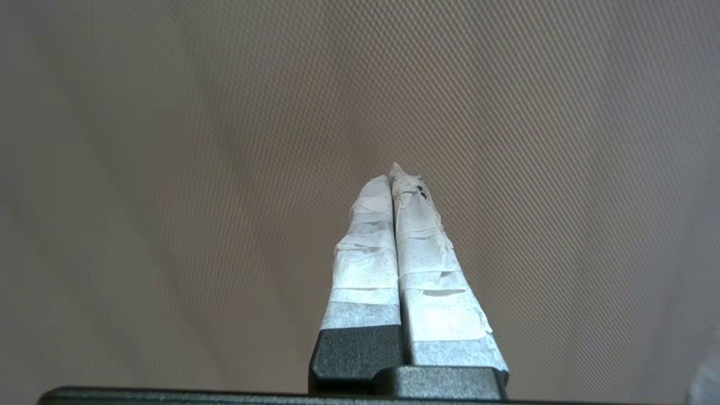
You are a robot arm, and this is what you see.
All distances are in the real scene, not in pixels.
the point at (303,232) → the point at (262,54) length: 10.1 cm
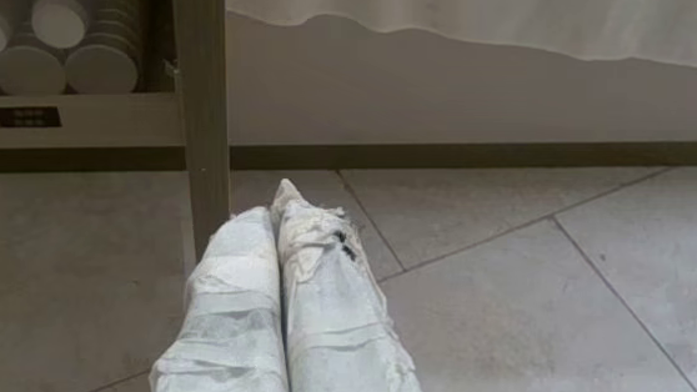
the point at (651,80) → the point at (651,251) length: 18.5 cm
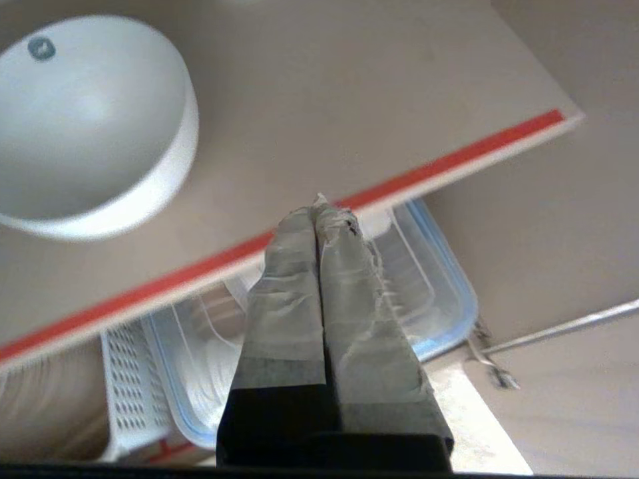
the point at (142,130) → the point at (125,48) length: 4.3 cm
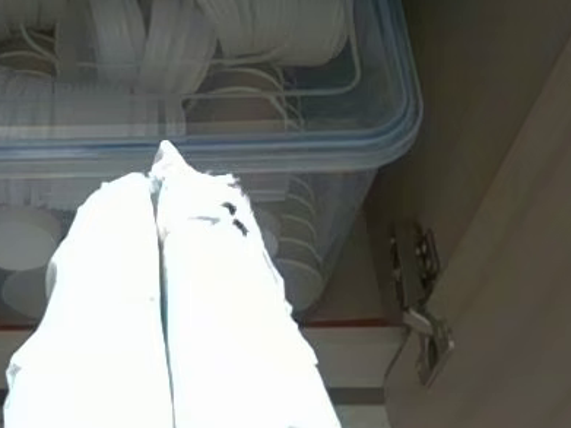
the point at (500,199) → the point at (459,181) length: 6.2 cm
